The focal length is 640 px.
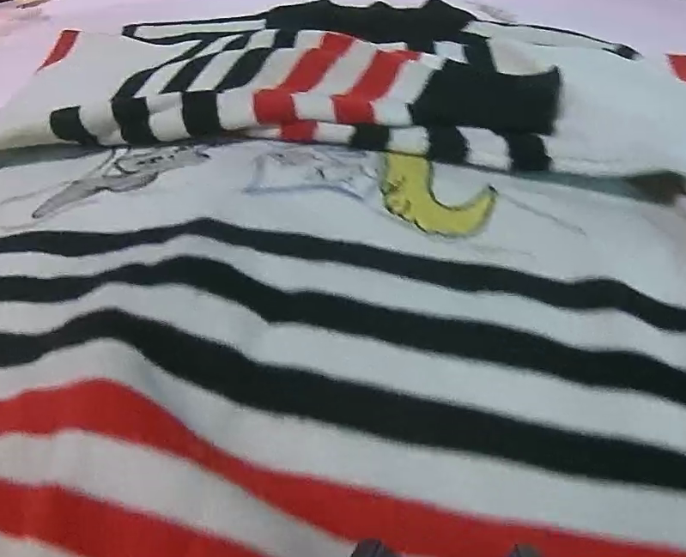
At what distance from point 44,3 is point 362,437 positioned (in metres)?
0.722

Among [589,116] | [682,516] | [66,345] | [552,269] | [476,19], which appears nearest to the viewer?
[682,516]

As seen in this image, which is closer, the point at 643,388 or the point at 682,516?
the point at 682,516

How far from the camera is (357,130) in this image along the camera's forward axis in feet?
1.048

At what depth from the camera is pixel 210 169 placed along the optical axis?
31.4 centimetres

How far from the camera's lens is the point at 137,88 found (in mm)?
377

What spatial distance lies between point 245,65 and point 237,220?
14.1cm

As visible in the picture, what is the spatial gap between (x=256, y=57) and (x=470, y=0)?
24.4 centimetres

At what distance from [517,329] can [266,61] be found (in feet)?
0.789

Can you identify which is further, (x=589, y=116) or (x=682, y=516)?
(x=589, y=116)

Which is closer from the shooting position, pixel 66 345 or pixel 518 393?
pixel 518 393

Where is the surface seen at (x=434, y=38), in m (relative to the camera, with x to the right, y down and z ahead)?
(0.060, -0.179, 0.446)

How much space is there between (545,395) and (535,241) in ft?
0.264

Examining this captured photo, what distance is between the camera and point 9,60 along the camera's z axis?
0.529 m

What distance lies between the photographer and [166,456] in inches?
6.75

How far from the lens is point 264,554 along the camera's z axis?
15.3 cm

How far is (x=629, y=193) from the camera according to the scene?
0.899ft

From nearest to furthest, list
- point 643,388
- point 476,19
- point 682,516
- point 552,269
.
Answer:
point 682,516
point 643,388
point 552,269
point 476,19

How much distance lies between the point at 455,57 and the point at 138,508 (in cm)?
33.7

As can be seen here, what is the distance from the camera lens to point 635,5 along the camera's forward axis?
0.537 meters

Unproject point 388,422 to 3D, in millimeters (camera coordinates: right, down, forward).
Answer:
(14, 43, 190)

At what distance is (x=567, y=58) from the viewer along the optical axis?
0.383m

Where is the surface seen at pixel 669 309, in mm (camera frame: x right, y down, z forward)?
(122, 8, 220)
